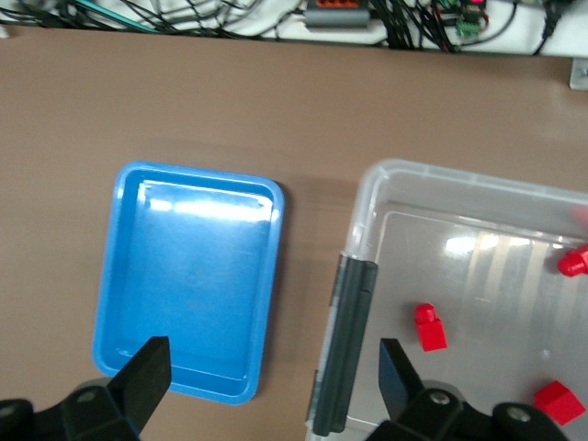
To line up with the blue tray near x=193, y=243, the gripper must shift left.
Depth-wise, along the approach, the blue tray near x=193, y=243 lies in front of the fingers by 39 cm.
